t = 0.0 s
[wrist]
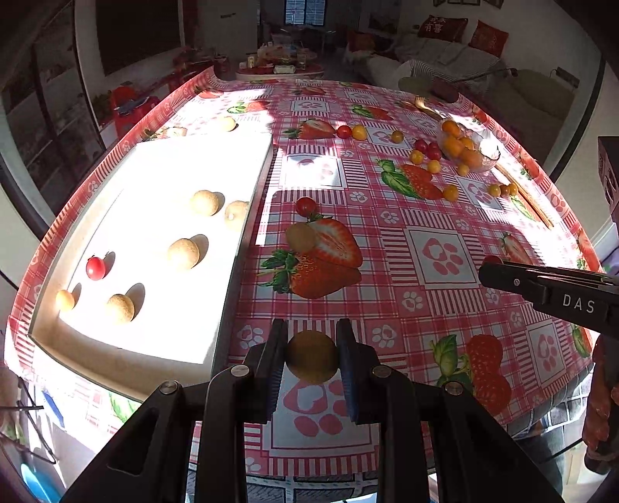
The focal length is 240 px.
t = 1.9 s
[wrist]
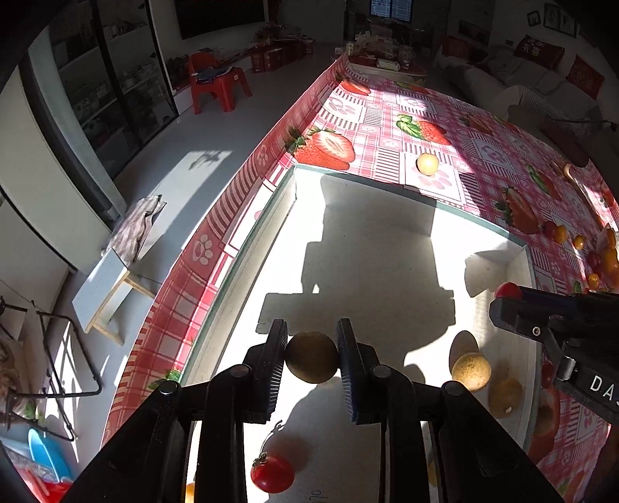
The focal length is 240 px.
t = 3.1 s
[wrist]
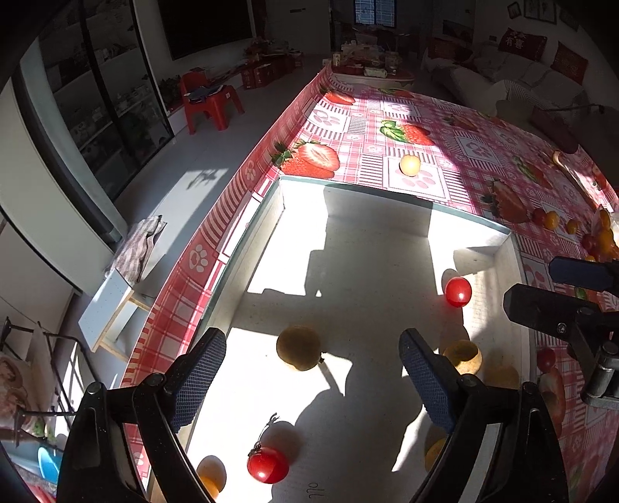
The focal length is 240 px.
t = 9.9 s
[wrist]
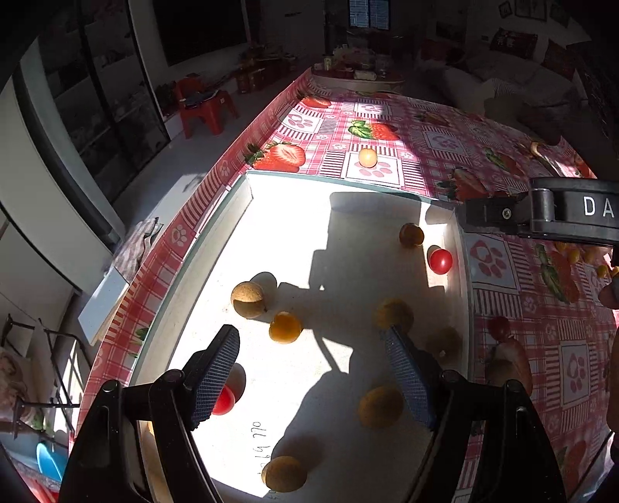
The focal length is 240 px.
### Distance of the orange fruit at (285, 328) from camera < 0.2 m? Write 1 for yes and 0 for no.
1

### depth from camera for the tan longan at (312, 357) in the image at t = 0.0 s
0.099 m

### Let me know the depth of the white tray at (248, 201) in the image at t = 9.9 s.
0.239 m

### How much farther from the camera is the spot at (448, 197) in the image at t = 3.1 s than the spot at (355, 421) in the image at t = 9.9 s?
0.095 m

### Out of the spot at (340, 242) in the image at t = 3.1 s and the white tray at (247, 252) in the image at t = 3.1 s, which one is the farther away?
the spot at (340, 242) in the image at t = 3.1 s

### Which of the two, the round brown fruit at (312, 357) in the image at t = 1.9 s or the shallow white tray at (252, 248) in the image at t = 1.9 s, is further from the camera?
the shallow white tray

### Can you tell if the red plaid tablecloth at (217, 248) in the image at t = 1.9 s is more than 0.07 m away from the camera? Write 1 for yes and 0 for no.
1

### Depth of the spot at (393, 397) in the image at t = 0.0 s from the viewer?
0.061 m

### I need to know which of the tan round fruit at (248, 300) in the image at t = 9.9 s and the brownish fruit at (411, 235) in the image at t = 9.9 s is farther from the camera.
the brownish fruit

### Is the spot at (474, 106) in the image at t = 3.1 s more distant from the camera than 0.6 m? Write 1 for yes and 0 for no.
1

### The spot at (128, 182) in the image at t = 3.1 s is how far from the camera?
1.237 m

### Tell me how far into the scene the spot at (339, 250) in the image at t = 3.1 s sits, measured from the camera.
0.182 m

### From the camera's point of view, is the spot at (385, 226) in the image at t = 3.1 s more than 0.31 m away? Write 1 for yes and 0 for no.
0

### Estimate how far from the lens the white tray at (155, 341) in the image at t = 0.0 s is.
0.143 m

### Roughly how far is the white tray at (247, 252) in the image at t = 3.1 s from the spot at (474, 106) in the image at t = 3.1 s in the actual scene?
2.094 m

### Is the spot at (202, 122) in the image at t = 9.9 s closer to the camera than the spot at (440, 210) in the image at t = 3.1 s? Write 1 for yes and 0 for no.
0

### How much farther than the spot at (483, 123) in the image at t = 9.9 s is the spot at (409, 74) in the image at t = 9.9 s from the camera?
2.075 m

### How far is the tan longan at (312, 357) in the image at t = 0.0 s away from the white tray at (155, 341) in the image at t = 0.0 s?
0.126 m

